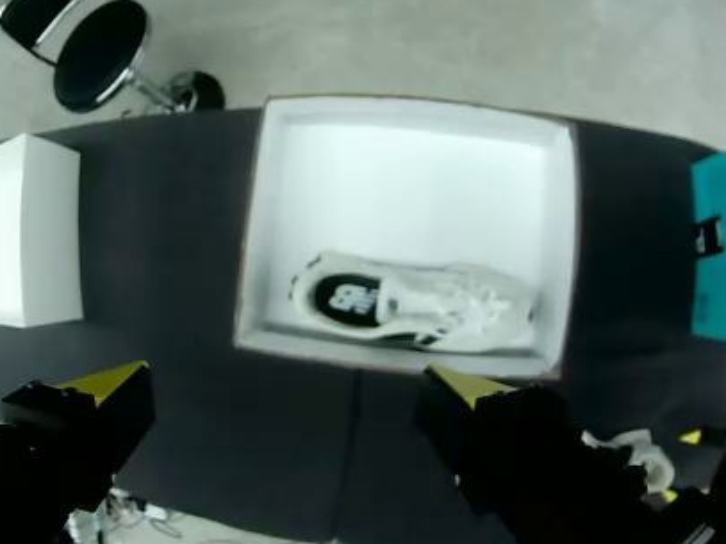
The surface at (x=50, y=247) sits 44.6 centimeters from the camera.
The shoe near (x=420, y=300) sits 40.1 centimeters from the camera.
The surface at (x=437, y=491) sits 49.8 centimeters from the camera.
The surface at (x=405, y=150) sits 48.0 centimeters from the camera.
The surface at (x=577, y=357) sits 48.2 centimeters from the camera.
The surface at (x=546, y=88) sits 117.1 centimeters from the camera.
